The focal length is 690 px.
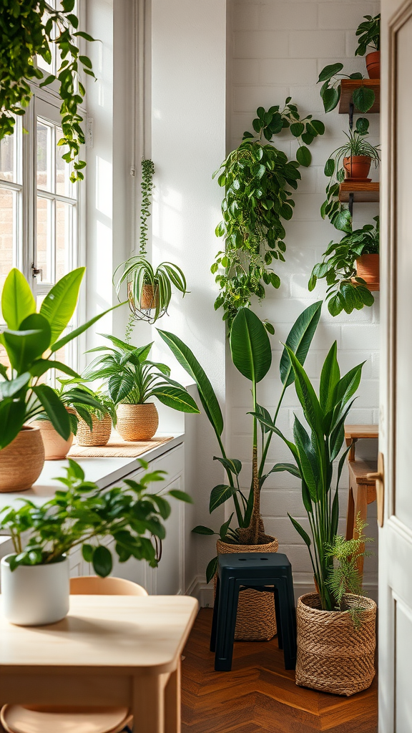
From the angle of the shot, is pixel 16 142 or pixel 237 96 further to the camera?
pixel 237 96

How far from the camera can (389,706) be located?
1.78m

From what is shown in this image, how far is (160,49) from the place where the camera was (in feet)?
11.3

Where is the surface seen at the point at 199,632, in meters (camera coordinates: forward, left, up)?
(3.20, 0.03, -1.23)

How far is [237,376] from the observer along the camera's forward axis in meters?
3.64

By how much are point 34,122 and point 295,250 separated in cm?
147

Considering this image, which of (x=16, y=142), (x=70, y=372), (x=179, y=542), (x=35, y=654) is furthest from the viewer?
(x=179, y=542)

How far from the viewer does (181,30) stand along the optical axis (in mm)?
3439

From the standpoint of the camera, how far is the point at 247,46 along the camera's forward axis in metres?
3.58

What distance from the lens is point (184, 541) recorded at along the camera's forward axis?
3250mm

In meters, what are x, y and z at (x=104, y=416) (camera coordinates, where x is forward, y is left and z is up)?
(2.81, 0.41, -0.20)

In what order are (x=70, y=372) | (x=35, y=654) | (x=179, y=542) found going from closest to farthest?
(x=35, y=654)
(x=70, y=372)
(x=179, y=542)

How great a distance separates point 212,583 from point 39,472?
1847 mm

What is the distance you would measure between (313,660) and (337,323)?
166cm

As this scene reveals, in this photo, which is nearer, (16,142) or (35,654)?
(35,654)

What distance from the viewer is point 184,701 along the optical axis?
2555 millimetres

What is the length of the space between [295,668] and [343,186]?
2129 mm

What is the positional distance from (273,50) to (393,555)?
9.14 ft

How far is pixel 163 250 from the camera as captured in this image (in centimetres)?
351

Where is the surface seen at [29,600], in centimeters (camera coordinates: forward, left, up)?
(124, 31, -42)

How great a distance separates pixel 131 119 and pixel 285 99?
2.63 ft

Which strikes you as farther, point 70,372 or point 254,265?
point 254,265

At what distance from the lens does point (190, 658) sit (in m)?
2.91
